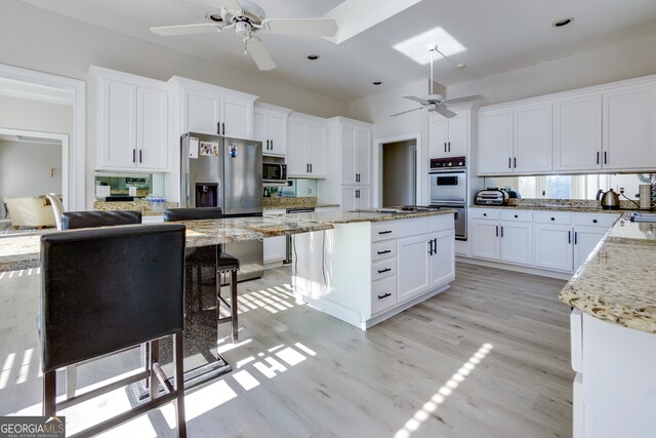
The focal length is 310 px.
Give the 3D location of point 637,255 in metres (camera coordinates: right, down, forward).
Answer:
(0.98, 0.12, 0.98)

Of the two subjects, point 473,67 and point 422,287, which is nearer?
point 422,287

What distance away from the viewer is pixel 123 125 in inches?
138

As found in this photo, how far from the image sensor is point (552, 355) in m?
2.11

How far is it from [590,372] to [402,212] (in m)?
2.28

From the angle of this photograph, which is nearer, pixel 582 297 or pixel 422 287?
pixel 582 297

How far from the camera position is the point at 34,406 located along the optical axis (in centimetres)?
162

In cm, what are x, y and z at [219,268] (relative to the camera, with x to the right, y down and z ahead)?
(-74, 34, 212)

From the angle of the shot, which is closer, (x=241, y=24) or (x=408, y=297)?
(x=241, y=24)

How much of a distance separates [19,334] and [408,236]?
324cm

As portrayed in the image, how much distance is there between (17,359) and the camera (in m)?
2.05

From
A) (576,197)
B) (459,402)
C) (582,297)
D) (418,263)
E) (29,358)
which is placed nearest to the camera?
(582,297)

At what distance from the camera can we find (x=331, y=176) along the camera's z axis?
5.70m

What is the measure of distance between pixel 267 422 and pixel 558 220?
13.6 feet

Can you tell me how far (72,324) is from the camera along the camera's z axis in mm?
1071

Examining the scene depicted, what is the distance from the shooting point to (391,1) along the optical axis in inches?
128

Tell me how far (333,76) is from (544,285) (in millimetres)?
4254

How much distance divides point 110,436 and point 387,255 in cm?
203

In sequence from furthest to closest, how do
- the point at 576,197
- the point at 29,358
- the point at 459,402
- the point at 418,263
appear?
the point at 576,197 > the point at 418,263 > the point at 29,358 > the point at 459,402

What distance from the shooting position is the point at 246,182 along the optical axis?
13.4 ft

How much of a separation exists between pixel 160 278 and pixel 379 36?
12.2 feet

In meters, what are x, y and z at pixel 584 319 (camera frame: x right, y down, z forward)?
(0.53, 0.21, 0.65)

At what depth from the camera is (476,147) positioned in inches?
193
